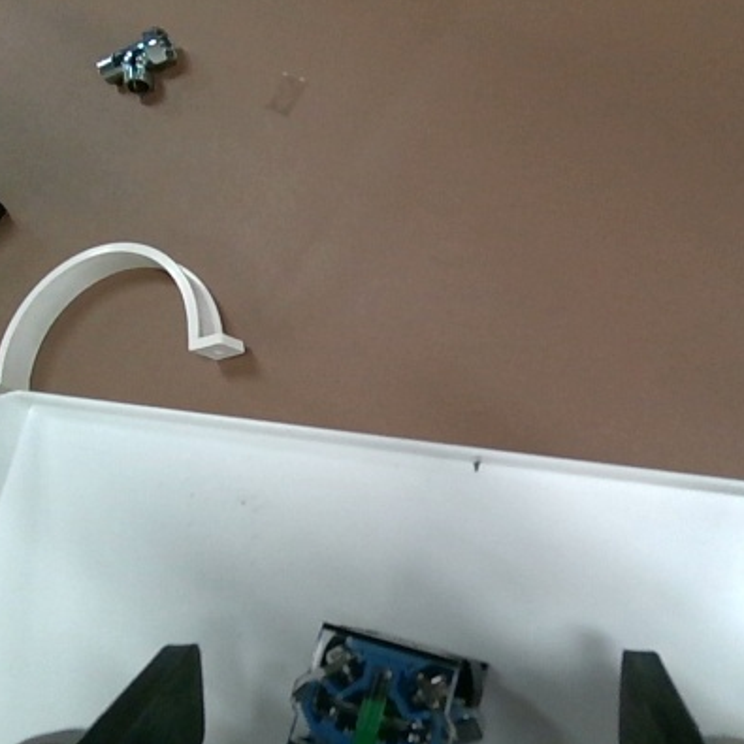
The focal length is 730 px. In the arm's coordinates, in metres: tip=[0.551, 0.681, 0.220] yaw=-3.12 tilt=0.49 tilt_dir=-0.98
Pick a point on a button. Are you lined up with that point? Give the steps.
Button: at (377, 724)
Going straight down, the gripper lands at: (418, 667)
Offset right in the picture ≈ -0.006 m
Offset up in the picture ≈ -0.011 m
Picture right, in the arm's axes = (cos(yaw), sin(yaw)) = (cos(-3.12), sin(-3.12)) = (-1.000, -0.022)
Picture up, in the arm's axes = (-sin(yaw), cos(yaw)) = (0.022, -1.000)
Move = offset right · picture right + offset up · picture up = -0.006 · (-1.000, -0.022) + (-0.011) · (0.022, -1.000) = (0.006, 0.011) m
Goal = tip + move = (0.551, 0.681) + (0.006, 0.011) = (0.557, 0.692) m
Distance to move = √(0.006² + 0.011²) = 0.013 m
Lined up (within 0.02 m)? 0.013 < 0.02, so yes
